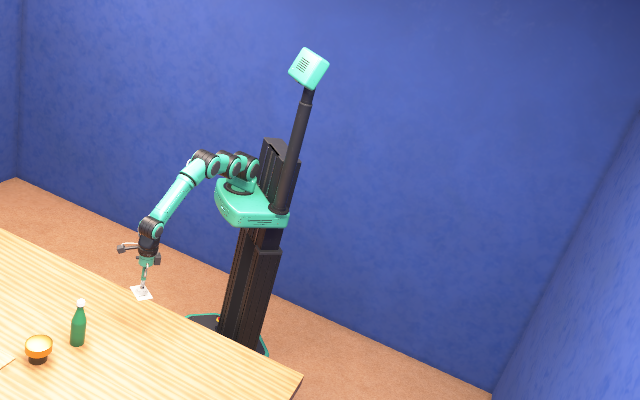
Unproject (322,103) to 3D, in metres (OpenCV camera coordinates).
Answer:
(0.014, -0.551, 3.211)

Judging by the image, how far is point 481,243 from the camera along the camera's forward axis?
314.8 centimetres

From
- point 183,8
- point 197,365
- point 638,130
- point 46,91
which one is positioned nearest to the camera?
point 197,365

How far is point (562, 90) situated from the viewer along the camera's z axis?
275.8cm

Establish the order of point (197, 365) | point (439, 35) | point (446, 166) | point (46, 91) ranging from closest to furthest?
1. point (197, 365)
2. point (439, 35)
3. point (446, 166)
4. point (46, 91)

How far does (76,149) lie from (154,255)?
238.8 centimetres

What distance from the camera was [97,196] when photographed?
4.024 metres

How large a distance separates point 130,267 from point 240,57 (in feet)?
4.962

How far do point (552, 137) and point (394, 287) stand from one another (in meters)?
1.259

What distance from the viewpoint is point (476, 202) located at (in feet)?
10.119

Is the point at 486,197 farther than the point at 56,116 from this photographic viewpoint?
No

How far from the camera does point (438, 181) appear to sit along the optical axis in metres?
3.121

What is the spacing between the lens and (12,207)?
152.59 inches

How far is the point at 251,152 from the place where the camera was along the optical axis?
347.3 cm

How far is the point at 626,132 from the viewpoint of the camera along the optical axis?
2.720 m

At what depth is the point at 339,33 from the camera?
304.9 centimetres

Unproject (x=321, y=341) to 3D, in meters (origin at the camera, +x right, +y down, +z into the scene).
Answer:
(0.009, 0.870, 3.454)

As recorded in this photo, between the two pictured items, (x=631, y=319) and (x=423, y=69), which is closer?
(x=631, y=319)

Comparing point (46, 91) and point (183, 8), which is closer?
point (183, 8)

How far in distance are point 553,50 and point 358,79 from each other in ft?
3.259

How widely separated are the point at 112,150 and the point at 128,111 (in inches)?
12.89

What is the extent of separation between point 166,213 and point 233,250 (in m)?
1.877

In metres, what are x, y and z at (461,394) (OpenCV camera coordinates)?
(0.844, 1.161, 3.353)
